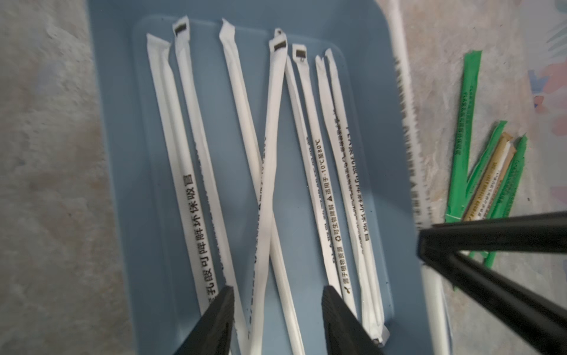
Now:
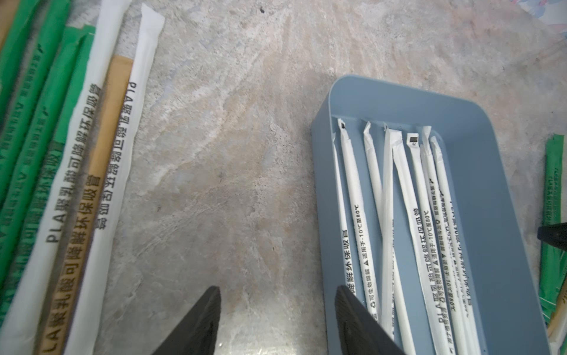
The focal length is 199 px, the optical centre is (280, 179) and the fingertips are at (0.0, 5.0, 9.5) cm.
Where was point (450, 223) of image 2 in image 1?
[347, 153]
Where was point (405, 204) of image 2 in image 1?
[297, 131]
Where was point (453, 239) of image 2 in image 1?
[350, 170]
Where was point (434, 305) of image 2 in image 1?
[328, 245]
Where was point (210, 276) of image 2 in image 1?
out of view
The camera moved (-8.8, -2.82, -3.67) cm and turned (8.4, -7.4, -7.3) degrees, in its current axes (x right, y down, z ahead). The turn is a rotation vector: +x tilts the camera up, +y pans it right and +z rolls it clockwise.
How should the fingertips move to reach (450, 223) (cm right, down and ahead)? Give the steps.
In image 1: (347, 153)
Lens distortion: small
Corrected for the turn = (347, 153) rotated by (-8.4, 7.4, 7.3) degrees = (378, 192)
Disparity in x = 378 - 450 = -72 px
Pixels from centre = 378 - 280 = 98 px
Depth = (focal length * move right - pixels from centre * move ahead) / disparity = (199 * (-8.8) - 98 * (-3.67)) / (-72) = (-1751.2 - (-359.66)) / (-72) = -1391.54 / (-72) = 19.3 cm
Right of the camera: about 16.6 cm
Down from the camera: about 4.0 cm
Offset = (right, down, depth) - fingertips = (16.6, 4.0, 19.3) - (0.0, 5.0, 9.5) = (16.6, -1.0, 9.8) cm
Is that point where the fingertips would close? no
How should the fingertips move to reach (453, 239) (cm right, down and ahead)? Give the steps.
In image 1: (350, 170)
Lens distortion: small
Corrected for the turn = (350, 170) rotated by (-8.4, 7.4, 7.3) degrees = (380, 211)
Disparity in x = 380 - 453 = -73 px
Pixels from centre = 380 - 280 = 100 px
Depth = (focal length * move right - pixels from centre * move ahead) / disparity = (199 * (-8.8) - 100 * (-3.67)) / (-73) = (-1751.2 - (-367)) / (-73) = -1384.2 / (-73) = 19.0 cm
Right of the camera: about 16.6 cm
Down from the camera: about 5.3 cm
Offset = (right, down, depth) - fingertips = (16.6, 5.3, 19.0) - (0.0, 5.0, 9.5) = (16.6, 0.3, 9.5) cm
Is that point where the fingertips would close? no
